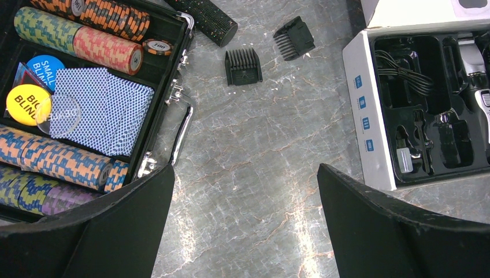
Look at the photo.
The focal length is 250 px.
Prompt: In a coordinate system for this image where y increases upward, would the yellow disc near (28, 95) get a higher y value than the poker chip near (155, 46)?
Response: no

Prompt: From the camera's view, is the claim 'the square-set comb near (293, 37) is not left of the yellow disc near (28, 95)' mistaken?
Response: no

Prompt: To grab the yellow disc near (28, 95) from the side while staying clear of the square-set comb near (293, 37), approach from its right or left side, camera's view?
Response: left

